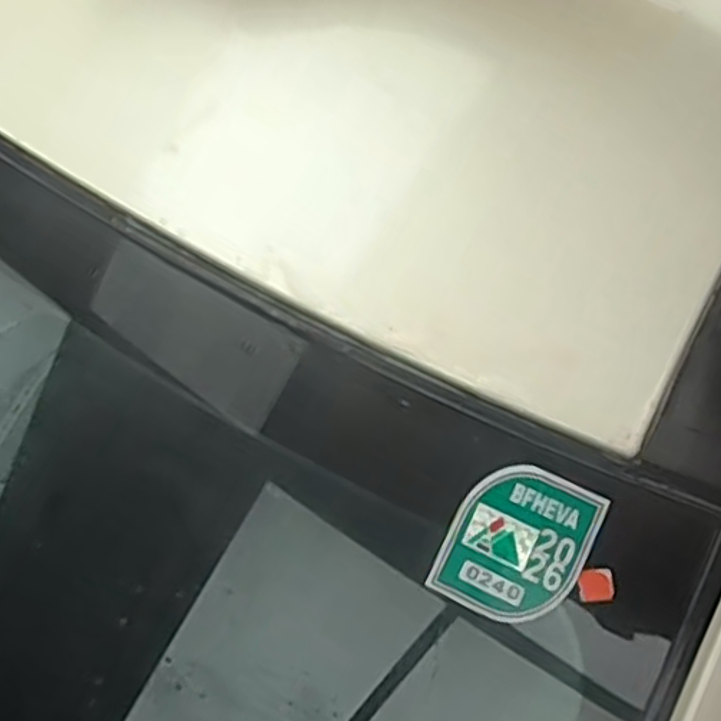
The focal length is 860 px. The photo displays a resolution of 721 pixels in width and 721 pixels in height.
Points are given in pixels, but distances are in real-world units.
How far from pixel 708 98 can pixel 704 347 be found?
0.453 ft

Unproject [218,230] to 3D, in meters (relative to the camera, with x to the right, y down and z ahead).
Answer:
(-0.069, -0.064, 0.424)

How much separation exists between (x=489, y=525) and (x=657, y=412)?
88mm

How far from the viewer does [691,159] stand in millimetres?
407

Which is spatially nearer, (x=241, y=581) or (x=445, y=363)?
(x=445, y=363)

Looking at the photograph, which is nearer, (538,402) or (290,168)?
(538,402)

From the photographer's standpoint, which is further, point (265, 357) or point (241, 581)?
point (241, 581)

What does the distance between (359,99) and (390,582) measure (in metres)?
0.328

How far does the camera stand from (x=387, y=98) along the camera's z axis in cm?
43.1

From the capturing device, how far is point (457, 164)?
0.421m

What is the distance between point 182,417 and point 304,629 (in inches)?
8.87

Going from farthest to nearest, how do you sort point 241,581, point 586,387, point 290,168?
1. point 241,581
2. point 290,168
3. point 586,387

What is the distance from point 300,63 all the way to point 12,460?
0.244m

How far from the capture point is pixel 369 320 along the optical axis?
0.398 meters

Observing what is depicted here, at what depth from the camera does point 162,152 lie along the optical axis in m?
0.446

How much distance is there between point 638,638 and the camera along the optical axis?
2.200 ft

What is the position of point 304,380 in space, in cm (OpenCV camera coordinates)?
(-2.6, 0.9, 40.2)

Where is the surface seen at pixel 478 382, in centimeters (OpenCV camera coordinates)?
(5.3, 1.0, 38.4)

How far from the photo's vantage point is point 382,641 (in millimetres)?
585

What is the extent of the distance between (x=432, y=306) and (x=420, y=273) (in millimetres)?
18

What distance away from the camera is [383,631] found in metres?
0.585

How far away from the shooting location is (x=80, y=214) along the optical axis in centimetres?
45.0

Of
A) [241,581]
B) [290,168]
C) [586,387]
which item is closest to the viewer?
[586,387]
